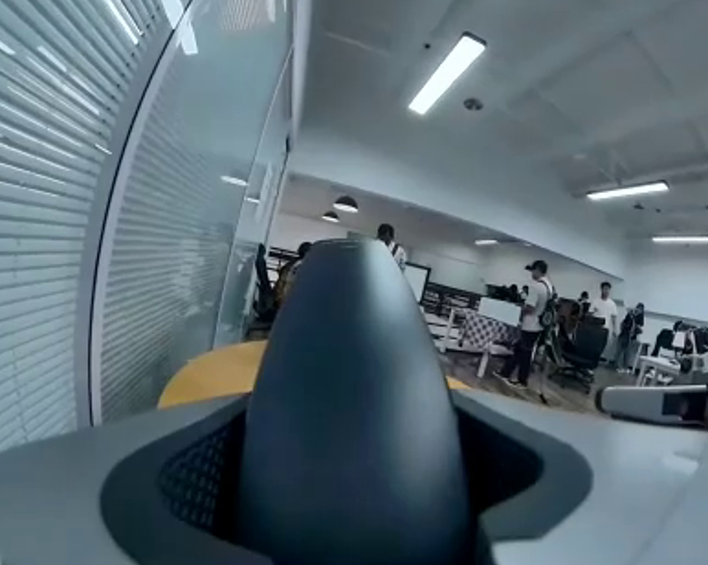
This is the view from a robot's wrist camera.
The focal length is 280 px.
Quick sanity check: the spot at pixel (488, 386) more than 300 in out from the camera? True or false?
False.

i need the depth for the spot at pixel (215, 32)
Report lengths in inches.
The scene depth at the spot at pixel (215, 32) is 20.3 in.

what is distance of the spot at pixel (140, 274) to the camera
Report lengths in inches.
The spot at pixel (140, 274) appears at a camera distance of 22.7 in.

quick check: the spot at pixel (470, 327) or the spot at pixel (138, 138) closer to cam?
Of the spot at pixel (470, 327) and the spot at pixel (138, 138), the camera is closer to the spot at pixel (138, 138).

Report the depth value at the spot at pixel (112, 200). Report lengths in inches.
The spot at pixel (112, 200) sits 15.2 in from the camera.

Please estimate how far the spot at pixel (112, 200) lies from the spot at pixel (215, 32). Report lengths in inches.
The distance of the spot at pixel (112, 200) from the spot at pixel (215, 32) is about 21.1 in.

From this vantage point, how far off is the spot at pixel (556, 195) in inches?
The spot at pixel (556, 195) sits 171.4 in from the camera.

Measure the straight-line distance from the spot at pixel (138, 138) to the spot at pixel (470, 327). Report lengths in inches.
The estimated distance from the spot at pixel (470, 327) to the spot at pixel (138, 138) is 151.0 in.

